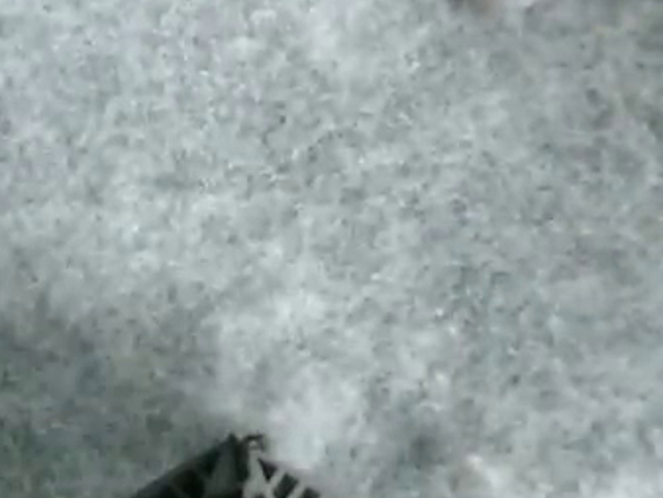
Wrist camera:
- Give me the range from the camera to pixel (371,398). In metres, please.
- approx. 0.132 metres
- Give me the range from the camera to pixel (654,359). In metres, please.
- approx. 0.138 metres
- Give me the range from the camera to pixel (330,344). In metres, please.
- approx. 0.132 metres
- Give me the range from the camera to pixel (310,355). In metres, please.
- approx. 0.131 metres
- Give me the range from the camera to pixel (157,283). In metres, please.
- approx. 0.129 metres
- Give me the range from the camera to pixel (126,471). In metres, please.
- approx. 0.125 metres
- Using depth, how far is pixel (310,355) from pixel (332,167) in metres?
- approx. 0.029 metres
